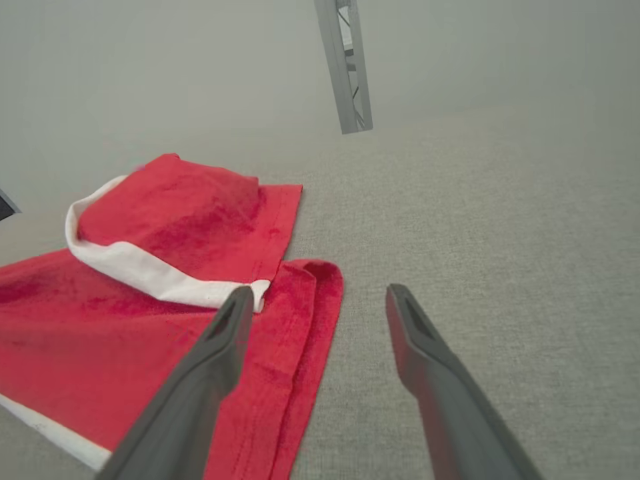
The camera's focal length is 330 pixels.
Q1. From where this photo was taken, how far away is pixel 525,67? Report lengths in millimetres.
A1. approximately 593 mm

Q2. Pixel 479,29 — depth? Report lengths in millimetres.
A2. approximately 564 mm

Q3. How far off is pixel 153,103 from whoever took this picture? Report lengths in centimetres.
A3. approximately 69 cm

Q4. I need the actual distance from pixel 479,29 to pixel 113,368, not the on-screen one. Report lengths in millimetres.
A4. approximately 705 mm

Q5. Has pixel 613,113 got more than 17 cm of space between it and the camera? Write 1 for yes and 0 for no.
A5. 1

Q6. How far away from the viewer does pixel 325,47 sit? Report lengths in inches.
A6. approximately 24 in

